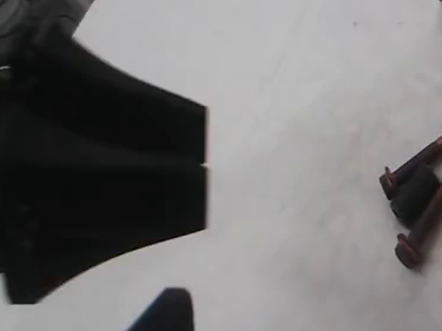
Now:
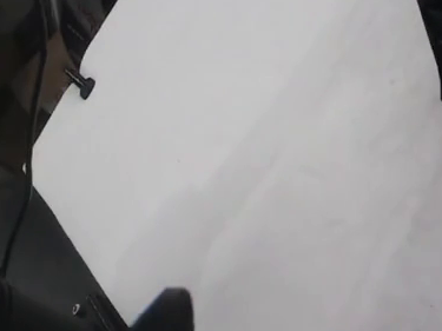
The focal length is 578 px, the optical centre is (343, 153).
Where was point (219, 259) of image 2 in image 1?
out of view
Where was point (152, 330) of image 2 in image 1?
on the gripper
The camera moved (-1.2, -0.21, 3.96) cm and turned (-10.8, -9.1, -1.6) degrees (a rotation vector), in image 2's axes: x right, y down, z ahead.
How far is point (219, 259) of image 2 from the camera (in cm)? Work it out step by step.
In image 1: out of view, so can't triangulate
Depth by eye ≈ 41.7 cm
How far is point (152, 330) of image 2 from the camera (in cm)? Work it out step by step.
In image 1: it moves with the camera, so can't triangulate
Depth by eye ≈ 9.8 cm
